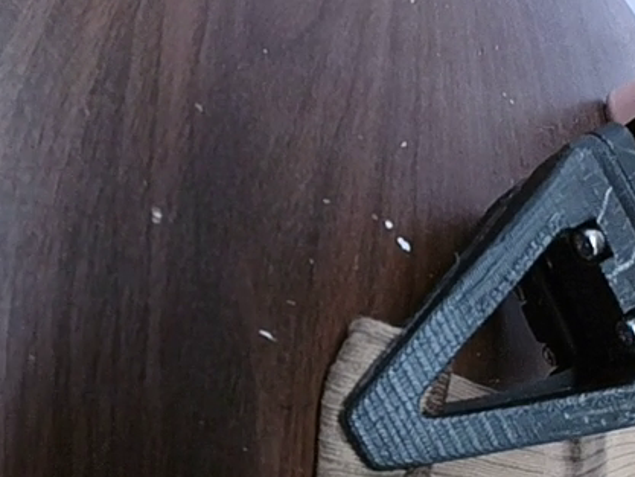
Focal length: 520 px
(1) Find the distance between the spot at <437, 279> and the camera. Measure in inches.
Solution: about 5.7 inches
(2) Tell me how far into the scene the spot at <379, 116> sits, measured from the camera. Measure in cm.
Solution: about 14.9 centimeters
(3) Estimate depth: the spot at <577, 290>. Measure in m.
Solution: about 0.106 meters
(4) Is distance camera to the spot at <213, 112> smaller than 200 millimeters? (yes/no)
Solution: yes
